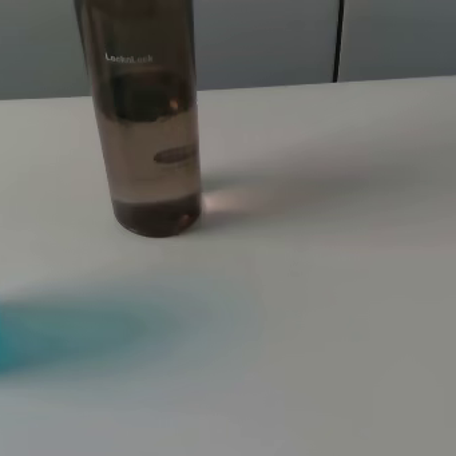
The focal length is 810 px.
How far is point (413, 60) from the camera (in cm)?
75.5
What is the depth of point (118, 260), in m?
0.520
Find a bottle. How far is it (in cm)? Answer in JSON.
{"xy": [138, 40], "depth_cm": 42.9}
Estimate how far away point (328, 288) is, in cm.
49.9
